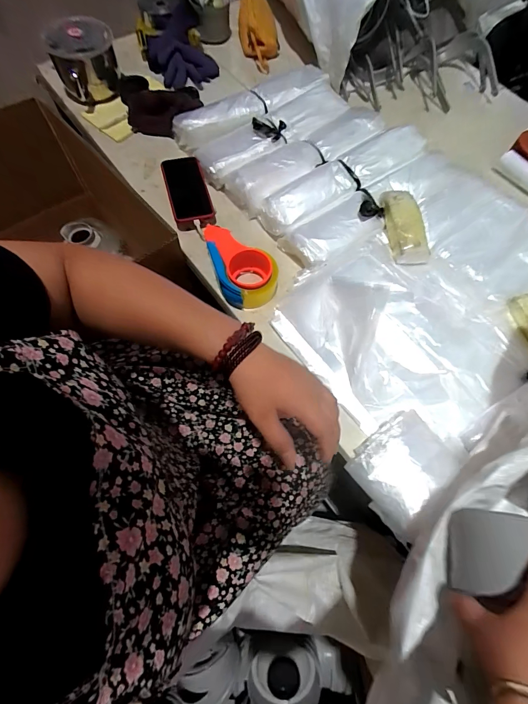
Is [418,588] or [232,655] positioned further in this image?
[232,655]

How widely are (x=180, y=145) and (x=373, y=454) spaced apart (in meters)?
0.774

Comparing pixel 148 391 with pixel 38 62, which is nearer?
pixel 148 391

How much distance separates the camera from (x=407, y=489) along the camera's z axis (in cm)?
46.1

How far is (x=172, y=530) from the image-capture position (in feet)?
0.893

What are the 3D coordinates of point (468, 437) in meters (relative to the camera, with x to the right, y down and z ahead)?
(0.307, 0.129, 0.513)

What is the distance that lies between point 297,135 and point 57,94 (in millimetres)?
617

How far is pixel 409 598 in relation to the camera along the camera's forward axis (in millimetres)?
369

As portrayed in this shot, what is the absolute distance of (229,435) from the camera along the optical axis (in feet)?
1.764

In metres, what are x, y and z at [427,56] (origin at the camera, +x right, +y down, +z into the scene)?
(0.427, -0.772, 0.893)

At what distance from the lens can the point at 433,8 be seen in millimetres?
963

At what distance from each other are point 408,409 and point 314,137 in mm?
625

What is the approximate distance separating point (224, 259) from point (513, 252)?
53.8 centimetres

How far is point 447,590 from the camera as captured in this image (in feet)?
1.186

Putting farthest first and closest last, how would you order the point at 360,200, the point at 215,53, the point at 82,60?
the point at 215,53 → the point at 82,60 → the point at 360,200

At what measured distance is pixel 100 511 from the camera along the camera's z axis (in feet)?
0.769

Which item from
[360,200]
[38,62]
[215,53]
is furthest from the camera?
[215,53]

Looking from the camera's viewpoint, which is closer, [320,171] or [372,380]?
[372,380]

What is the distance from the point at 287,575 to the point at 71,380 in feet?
1.689

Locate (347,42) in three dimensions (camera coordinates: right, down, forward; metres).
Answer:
(0.198, -0.733, 0.809)

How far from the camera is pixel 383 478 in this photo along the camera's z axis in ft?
1.548

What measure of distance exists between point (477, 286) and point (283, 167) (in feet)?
1.458

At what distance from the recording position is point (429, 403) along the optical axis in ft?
1.770
